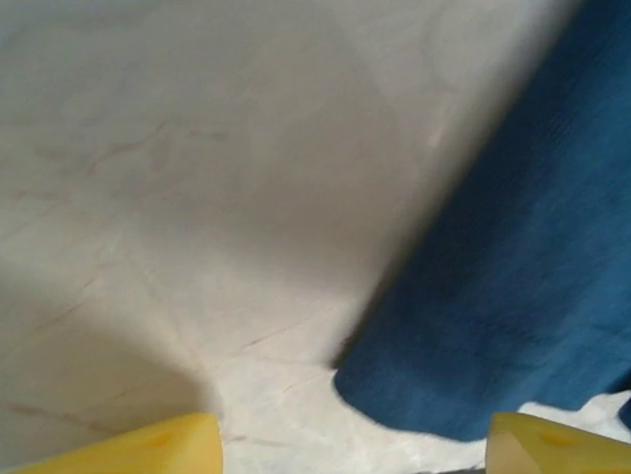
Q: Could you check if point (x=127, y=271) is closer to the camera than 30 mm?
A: no
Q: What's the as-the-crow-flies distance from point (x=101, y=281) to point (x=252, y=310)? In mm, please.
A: 23 mm
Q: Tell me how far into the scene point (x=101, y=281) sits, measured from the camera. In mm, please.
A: 71 mm
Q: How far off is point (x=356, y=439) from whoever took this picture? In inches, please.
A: 4.9 in
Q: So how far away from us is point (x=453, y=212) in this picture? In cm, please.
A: 8.5 cm
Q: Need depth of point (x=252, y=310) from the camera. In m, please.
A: 0.084 m
